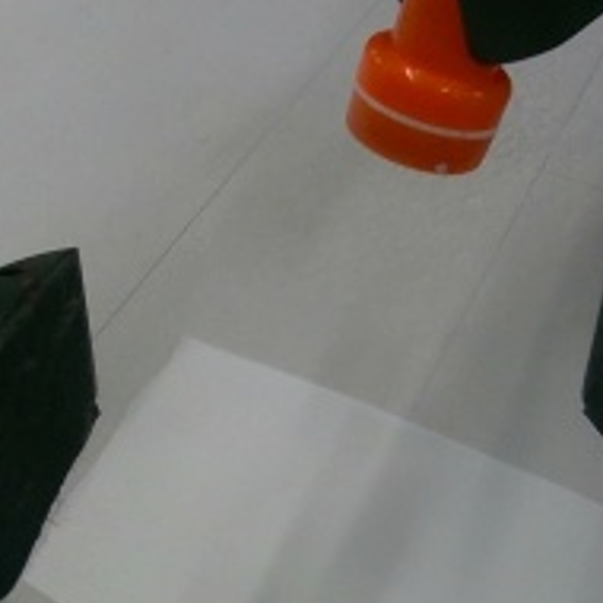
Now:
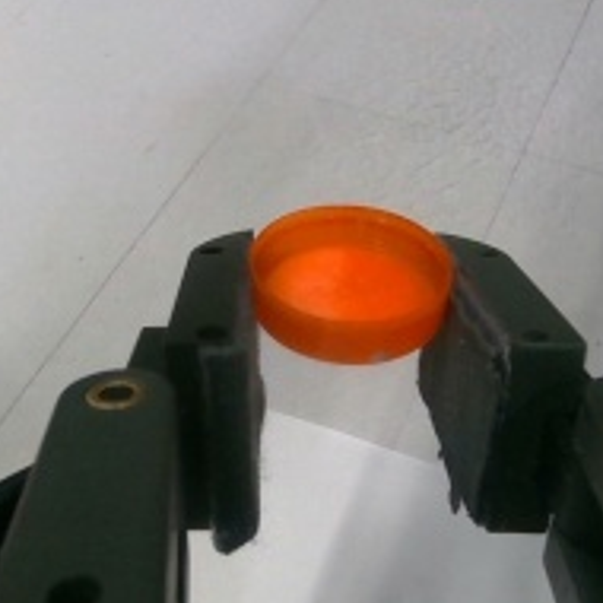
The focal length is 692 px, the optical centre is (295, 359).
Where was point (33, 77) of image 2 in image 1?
[99, 68]
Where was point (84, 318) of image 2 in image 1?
[141, 288]
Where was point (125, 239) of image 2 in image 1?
[179, 221]
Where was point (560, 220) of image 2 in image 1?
[569, 231]
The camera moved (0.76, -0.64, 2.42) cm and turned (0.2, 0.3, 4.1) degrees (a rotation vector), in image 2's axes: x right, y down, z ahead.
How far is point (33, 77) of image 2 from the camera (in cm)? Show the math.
Match in image 1: (99, 68)
Lens distortion: small
Corrected for the turn = (99, 68) rotated by (-0.2, -0.3, -4.1) degrees = (75, 85)
Disparity in x = 75 - 33 = 42 px
Pixels from centre = 75 - 295 = -220 px
Depth = (focal length * move right - pixels from centre * move ahead) / disparity = (692 * 0.76 - (-220) * 2.42) / 42 = (525.92 - (-532.4)) / 42 = 1058.32 / 42 = 25.2 cm
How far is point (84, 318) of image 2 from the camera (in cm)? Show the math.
Match in image 1: (141, 288)
Lens distortion: small
Corrected for the turn = (141, 288) rotated by (-0.2, -0.3, -4.1) degrees = (133, 302)
Disparity in x = 133 - 84 = 49 px
Pixels from centre = 133 - 295 = -162 px
Depth = (focal length * move right - pixels from centre * move ahead) / disparity = (692 * 0.76 - (-162) * 2.42) / 49 = (525.92 - (-392.04)) / 49 = 917.96 / 49 = 18.7 cm
